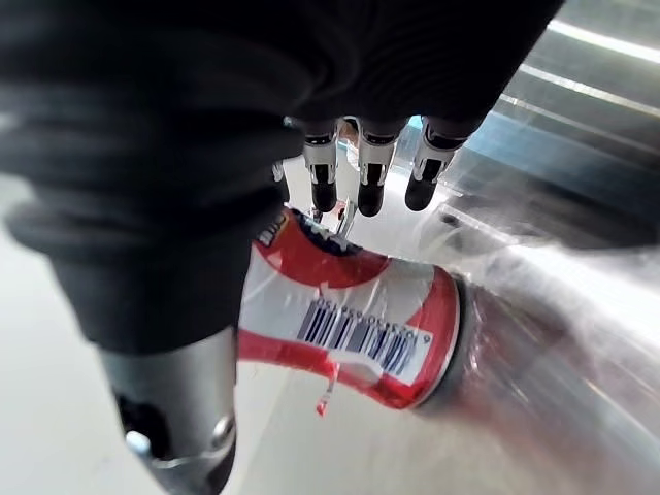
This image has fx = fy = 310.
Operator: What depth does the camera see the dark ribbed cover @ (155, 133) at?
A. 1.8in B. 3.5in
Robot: A.
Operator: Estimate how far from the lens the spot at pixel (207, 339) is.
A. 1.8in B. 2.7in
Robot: B.
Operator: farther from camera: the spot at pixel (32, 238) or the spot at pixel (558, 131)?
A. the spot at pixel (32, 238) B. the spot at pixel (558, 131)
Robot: B.
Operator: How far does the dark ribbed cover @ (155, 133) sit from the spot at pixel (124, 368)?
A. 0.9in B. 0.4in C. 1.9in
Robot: C.
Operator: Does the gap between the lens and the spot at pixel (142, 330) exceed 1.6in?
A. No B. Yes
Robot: B.
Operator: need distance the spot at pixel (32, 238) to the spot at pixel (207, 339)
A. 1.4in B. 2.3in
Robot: A.
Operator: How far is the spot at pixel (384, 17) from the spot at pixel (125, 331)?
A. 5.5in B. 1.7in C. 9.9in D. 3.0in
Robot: D.
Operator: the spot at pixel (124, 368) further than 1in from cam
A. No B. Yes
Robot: B.
